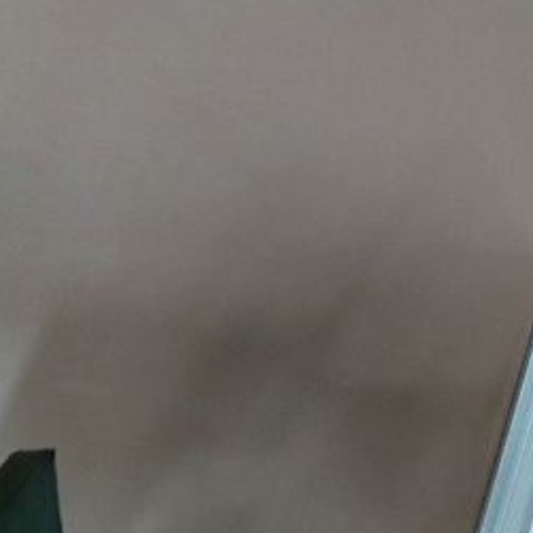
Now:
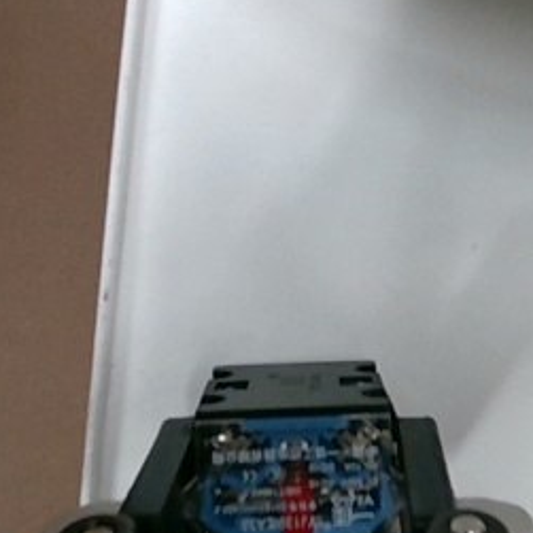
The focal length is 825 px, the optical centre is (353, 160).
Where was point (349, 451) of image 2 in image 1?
out of view
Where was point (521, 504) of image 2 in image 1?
out of view
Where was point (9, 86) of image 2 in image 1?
[204, 275]
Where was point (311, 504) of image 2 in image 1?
out of view
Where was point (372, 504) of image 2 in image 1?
out of view
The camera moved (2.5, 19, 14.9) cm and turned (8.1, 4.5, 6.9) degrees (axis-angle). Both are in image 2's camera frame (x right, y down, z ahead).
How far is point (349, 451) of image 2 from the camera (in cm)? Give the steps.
Match in image 1: out of view, so can't triangulate
Estimated depth: about 13.0 cm
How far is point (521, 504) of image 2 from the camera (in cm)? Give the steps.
Match in image 1: out of view, so can't triangulate
Estimated depth: about 15.7 cm
